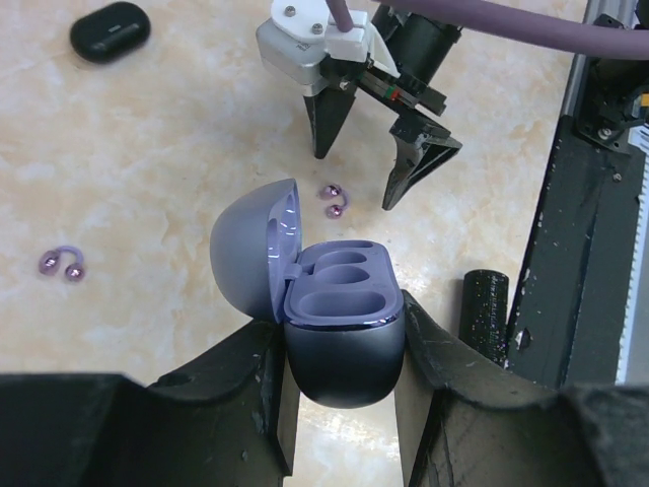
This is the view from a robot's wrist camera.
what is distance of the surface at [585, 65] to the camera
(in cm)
51.0
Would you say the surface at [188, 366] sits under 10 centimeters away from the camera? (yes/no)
yes
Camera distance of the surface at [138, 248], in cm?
34.7
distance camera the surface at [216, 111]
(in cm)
39.3
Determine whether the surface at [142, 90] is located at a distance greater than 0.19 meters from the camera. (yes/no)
yes
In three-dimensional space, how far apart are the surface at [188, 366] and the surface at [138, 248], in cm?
29.0
